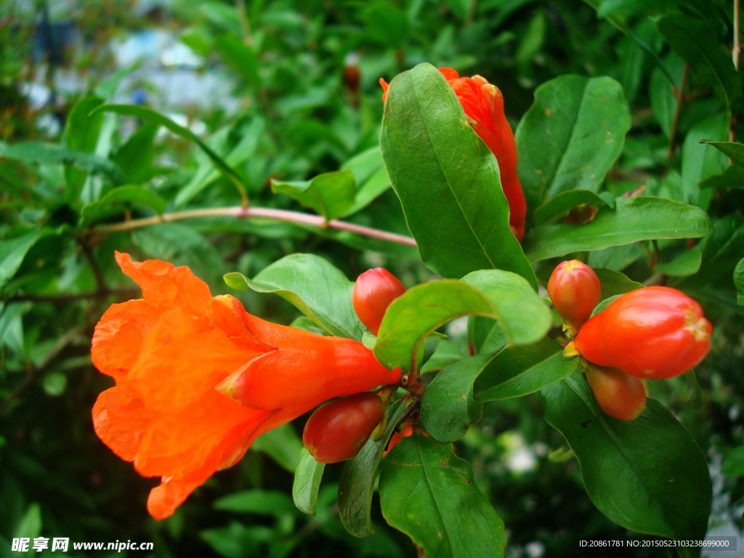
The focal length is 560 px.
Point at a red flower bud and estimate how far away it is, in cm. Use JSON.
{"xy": [491, 133], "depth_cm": 10.6}
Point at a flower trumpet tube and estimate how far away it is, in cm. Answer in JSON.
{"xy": [191, 371], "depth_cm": 8.7}
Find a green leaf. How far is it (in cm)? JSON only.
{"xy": [445, 180], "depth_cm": 10.2}
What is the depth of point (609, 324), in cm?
8.5
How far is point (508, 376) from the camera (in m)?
0.09
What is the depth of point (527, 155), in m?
0.13
